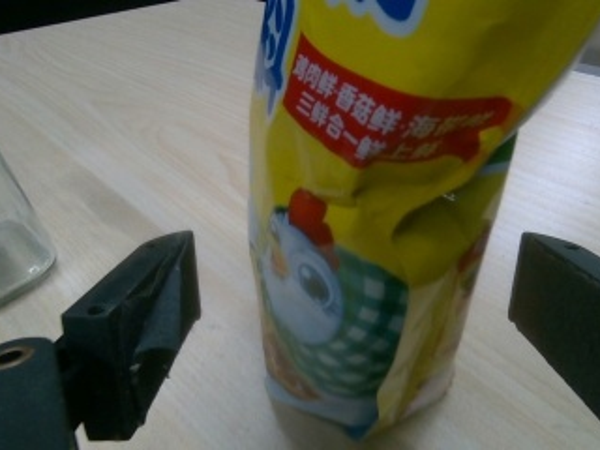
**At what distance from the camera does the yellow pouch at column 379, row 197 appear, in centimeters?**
7.5

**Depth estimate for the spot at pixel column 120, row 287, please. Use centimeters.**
7.2

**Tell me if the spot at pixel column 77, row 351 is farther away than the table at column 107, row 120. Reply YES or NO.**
NO

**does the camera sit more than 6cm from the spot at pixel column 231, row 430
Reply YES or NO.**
YES

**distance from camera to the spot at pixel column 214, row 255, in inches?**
8.2

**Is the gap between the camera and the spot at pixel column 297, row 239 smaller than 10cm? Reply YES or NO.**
YES

